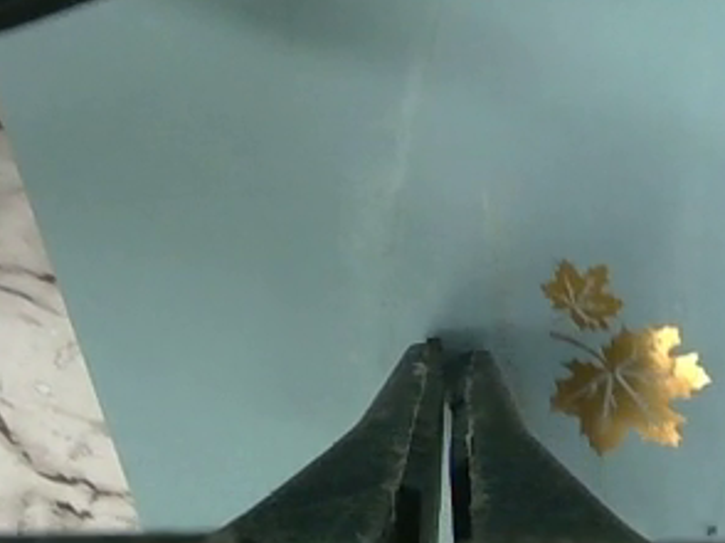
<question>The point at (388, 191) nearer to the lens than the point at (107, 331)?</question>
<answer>yes</answer>
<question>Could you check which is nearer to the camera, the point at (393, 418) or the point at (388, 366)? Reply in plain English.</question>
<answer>Going with the point at (393, 418).</answer>
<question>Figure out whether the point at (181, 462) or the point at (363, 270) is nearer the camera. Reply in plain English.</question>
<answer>The point at (363, 270) is nearer.</answer>
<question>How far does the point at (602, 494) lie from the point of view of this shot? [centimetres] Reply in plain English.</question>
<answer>15.4 centimetres or so.</answer>
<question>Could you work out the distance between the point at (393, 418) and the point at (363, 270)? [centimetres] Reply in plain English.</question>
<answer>Around 4.1 centimetres, point to point.</answer>
